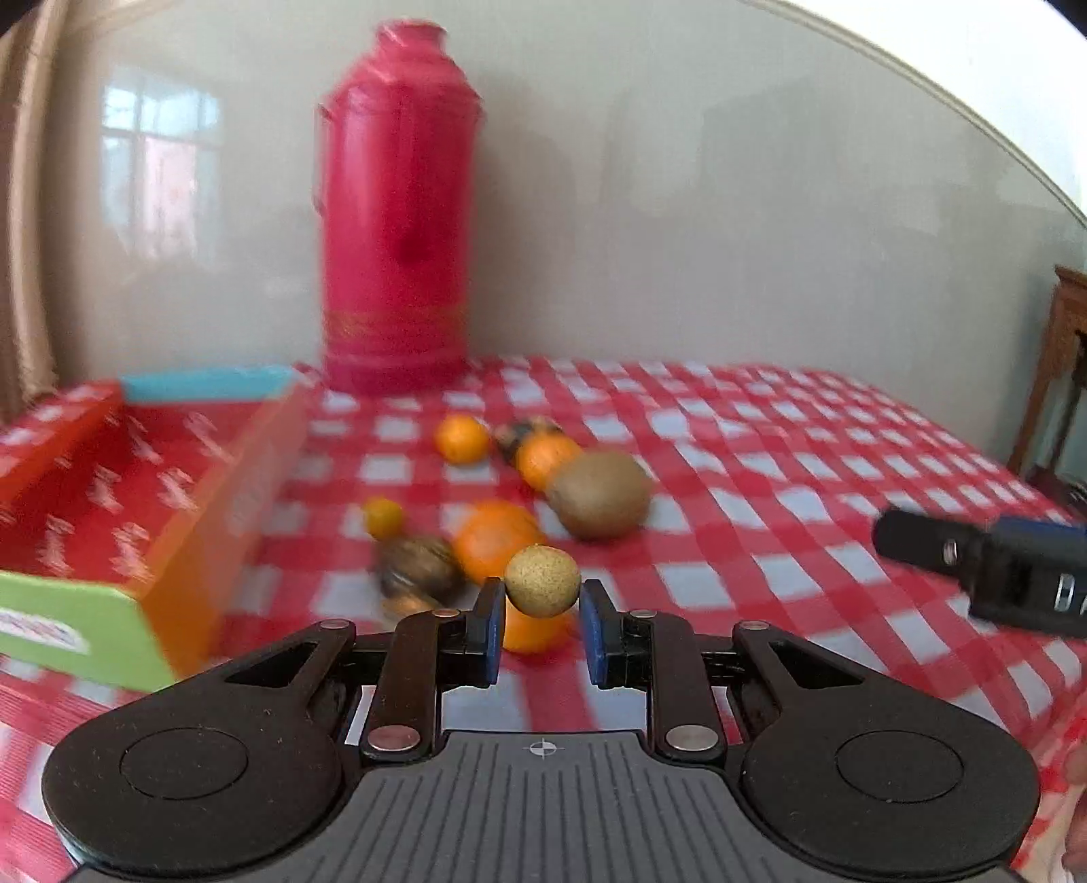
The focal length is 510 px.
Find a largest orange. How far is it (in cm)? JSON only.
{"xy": [496, 528], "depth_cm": 21.6}
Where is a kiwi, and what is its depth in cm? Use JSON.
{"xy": [602, 492], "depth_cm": 26.1}
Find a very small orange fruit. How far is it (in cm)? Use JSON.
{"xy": [462, 439], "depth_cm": 32.9}
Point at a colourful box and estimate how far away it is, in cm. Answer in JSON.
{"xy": [137, 488], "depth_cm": 26.9}
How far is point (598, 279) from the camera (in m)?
0.575
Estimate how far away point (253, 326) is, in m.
0.530
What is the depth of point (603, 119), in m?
0.487
